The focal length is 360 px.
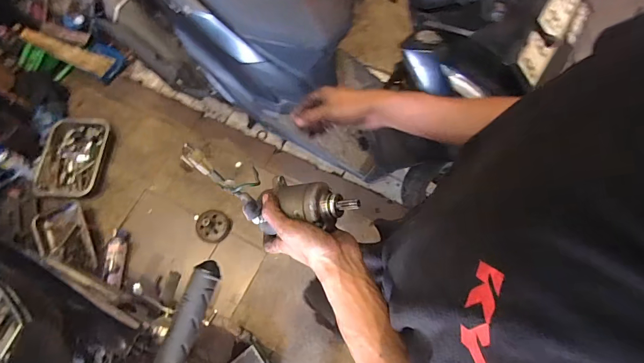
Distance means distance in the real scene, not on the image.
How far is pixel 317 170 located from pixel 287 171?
141 millimetres

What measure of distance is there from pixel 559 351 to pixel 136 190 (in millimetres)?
1789

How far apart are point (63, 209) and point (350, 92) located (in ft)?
5.208

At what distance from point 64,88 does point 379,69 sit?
1662 millimetres

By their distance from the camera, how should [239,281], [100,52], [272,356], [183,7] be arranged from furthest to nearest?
[100,52] → [239,281] → [272,356] → [183,7]

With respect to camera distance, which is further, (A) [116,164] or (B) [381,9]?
(B) [381,9]

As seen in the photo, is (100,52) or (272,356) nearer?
(272,356)

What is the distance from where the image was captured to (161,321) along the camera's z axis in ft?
3.590

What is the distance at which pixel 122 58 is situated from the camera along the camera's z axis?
6.406ft

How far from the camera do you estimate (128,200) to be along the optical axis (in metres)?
1.644

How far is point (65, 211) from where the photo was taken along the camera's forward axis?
1.568 meters

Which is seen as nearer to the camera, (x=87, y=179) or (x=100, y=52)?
(x=87, y=179)

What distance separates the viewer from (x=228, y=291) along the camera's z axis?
1.514m

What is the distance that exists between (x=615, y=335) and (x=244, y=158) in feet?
5.364

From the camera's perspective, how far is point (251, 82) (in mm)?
1215

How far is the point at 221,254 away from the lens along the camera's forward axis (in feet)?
5.084

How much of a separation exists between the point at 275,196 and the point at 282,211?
0.085 ft

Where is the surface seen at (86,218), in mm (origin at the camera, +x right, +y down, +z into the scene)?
(-1013, 158, 1563)

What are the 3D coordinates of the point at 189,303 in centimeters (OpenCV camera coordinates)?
(-14.6, 13.4, 40.0)

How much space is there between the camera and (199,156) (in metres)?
0.471

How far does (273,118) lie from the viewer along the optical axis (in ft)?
4.373

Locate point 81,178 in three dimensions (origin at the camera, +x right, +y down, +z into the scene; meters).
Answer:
(-1.112, -0.016, 1.686)

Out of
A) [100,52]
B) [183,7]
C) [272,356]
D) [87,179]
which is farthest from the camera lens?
[100,52]
